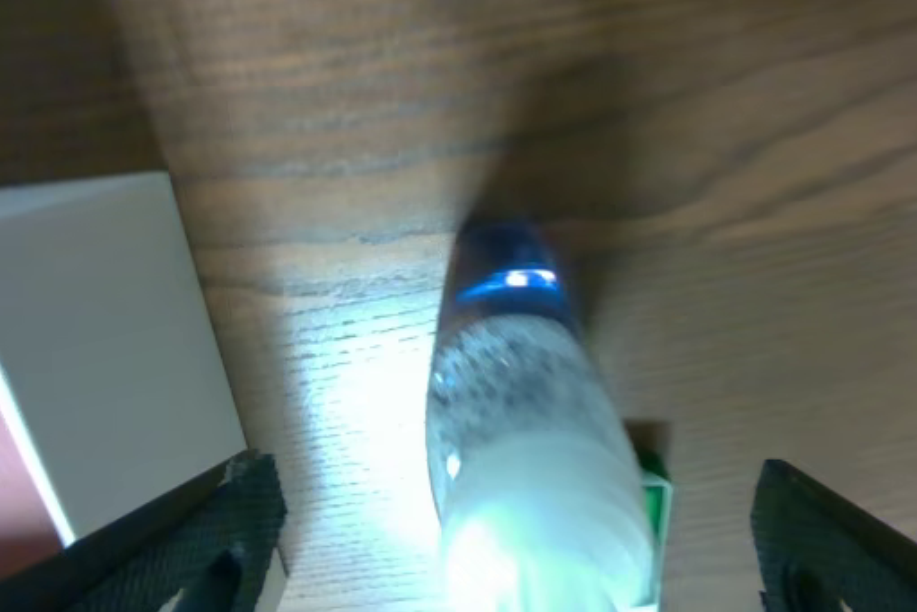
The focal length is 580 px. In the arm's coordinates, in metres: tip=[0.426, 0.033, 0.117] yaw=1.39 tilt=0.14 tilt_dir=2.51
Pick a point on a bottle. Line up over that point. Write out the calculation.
Bottle: pixel (535, 472)
Going straight down, the gripper lands at: (505, 494)
Offset right in the picture ≈ 0.005 m
Offset up in the picture ≈ 0.002 m
Picture right, in the arm's axes = (cos(yaw), sin(yaw)) = (cos(1.39), sin(1.39)) = (0.180, 0.984)
Picture up, in the arm's axes = (-sin(yaw), cos(yaw)) = (-0.984, 0.180)
Move = offset right × picture right + offset up × picture up = 0.005 × (0.180, 0.984) + 0.002 × (-0.984, 0.180) = (-0.001, 0.005) m
New position = tip + move = (0.426, 0.033) + (-0.001, 0.005) = (0.425, 0.038) m
Length of the move = √((-0.001)² + 0.005²) = 0.005 m
Already lined up (within 0.02 m)? 0.005 < 0.02, so yes
